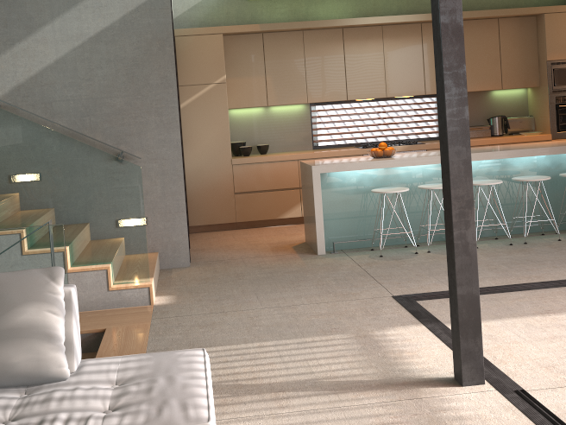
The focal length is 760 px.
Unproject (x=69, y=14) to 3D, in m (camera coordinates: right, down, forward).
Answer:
(-2.06, -1.91, 7.15)

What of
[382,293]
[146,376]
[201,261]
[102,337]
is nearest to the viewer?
[146,376]

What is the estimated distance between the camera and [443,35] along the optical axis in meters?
3.85

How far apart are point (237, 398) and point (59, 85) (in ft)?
14.0

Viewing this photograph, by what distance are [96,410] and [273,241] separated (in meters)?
5.72

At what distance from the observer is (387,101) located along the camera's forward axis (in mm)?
10517

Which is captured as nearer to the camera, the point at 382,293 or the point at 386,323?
the point at 386,323

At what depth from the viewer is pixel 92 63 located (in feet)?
23.8

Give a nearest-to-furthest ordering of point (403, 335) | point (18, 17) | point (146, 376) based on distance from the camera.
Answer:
1. point (146, 376)
2. point (403, 335)
3. point (18, 17)

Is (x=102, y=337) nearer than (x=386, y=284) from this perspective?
Yes

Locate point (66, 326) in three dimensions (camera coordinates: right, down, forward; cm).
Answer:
(-99, 52, 352)

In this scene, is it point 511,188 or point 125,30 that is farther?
point 511,188

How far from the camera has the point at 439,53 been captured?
3.89 m

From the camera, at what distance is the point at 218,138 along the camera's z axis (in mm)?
9523

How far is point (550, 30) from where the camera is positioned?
32.4ft

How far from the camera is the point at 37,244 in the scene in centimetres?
402

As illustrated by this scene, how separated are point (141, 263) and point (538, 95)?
6.43 meters

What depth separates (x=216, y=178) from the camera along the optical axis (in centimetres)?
958

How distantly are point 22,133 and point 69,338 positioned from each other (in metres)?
2.94

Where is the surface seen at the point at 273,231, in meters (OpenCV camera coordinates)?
(-0.11, 0.22, 9.43)

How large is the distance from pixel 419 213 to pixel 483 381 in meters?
4.02

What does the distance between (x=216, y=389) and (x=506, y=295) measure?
8.57 feet

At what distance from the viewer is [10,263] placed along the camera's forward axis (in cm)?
401
